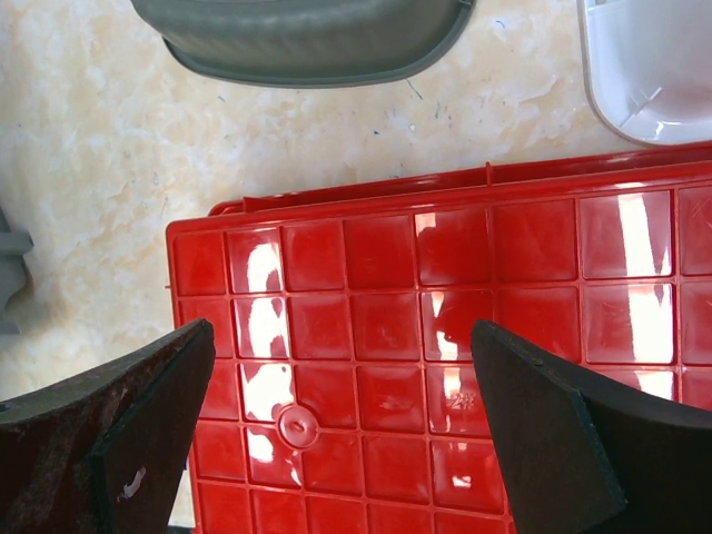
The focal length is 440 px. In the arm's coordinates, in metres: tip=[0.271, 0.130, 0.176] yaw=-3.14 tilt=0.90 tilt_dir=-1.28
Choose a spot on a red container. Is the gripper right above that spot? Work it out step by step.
Red container: pixel (342, 295)
Going straight down, the gripper lands at: (402, 306)
Offset right in the picture ≈ -0.034 m
Offset up in the picture ≈ 0.005 m
Picture right, in the arm's axes = (cos(yaw), sin(yaw)) = (cos(-3.14), sin(-3.14)) = (-1.000, -0.002)
Picture up, in the arm's axes = (-sin(yaw), cos(yaw)) = (0.002, -1.000)
Move = offset right × picture right + offset up × picture up = -0.034 × (-1.000, -0.002) + 0.005 × (0.002, -1.000) = (0.034, -0.005) m
New position = tip + move = (0.271, 0.130) + (0.034, -0.005) = (0.305, 0.125) m
Length of the move = √(0.034² + (-0.005)²) = 0.034 m
Lined up (within 0.02 m)? 0.034 ≥ 0.02, so no
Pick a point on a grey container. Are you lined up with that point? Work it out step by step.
Grey container: pixel (283, 43)
Going straight down, the gripper lands at: (402, 306)
Offset right in the picture ≈ -0.086 m
Offset up in the picture ≈ 0.162 m
Picture right, in the arm's axes = (cos(yaw), sin(yaw)) = (cos(-3.14), sin(-3.14)) = (-1.000, -0.002)
Picture up, in the arm's axes = (-sin(yaw), cos(yaw)) = (0.002, -1.000)
Move = offset right × picture right + offset up × picture up = -0.086 × (-1.000, -0.002) + 0.162 × (0.002, -1.000) = (0.086, -0.162) m
New position = tip + move = (0.271, 0.130) + (0.086, -0.162) = (0.357, -0.032) m
Length of the move = √(0.086² + (-0.162)²) = 0.183 m
Lined up (within 0.02 m)? 0.183 ≥ 0.02, so no
